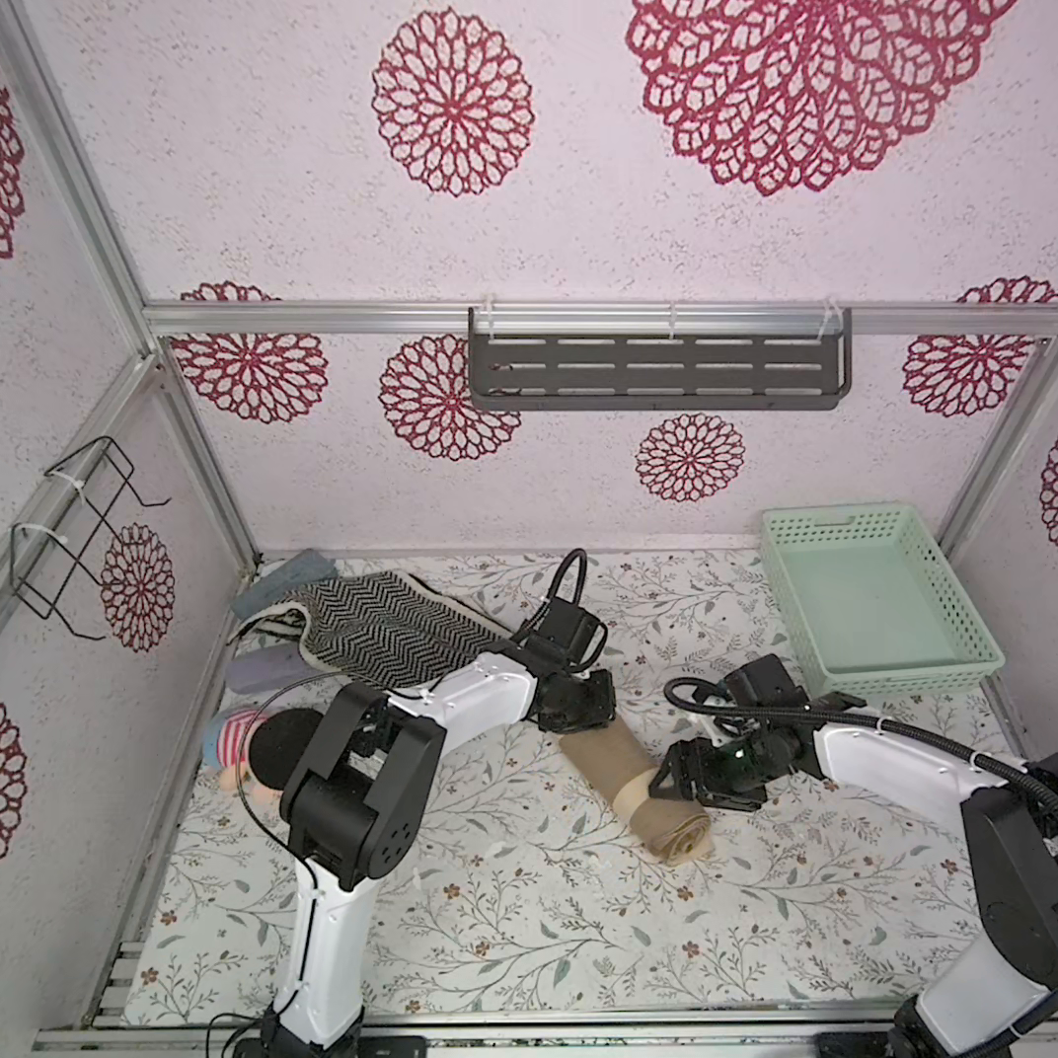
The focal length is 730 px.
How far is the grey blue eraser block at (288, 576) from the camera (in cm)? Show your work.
True size ≈ 14.6 cm
Edges: (244, 596), (331, 557)
Apparent size = √((331 - 244)² + (596 - 557)²) = 95 px
Distance = focal length · true size / apparent size = 730 · 14.6 / 95 = 112.2 cm
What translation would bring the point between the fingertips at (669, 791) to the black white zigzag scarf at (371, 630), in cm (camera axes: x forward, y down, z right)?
15.4, -19.8, -40.9
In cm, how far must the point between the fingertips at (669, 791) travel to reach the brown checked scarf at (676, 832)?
6.9
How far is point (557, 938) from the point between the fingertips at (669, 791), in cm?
21.7
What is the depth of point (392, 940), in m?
0.849
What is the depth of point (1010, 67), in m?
0.761
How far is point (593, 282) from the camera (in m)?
0.929
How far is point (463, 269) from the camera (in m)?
0.916
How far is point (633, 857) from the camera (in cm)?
90.5
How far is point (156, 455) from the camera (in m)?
1.022
